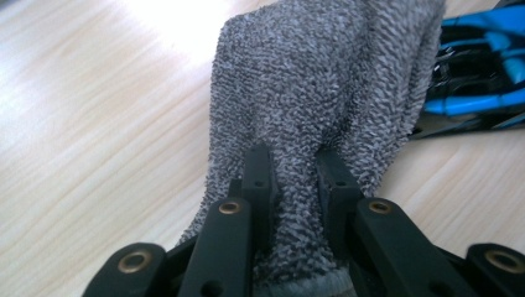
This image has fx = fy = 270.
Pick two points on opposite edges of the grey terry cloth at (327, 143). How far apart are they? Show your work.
Real size ≈ 8.2 cm
Endpoints: (211, 122), (393, 155)
Size in pixels = √((393 − 211)² + (155 − 122)²) = 185 px
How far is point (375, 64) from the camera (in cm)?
9.9
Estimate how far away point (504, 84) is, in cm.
12.8
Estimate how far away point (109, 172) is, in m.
0.167
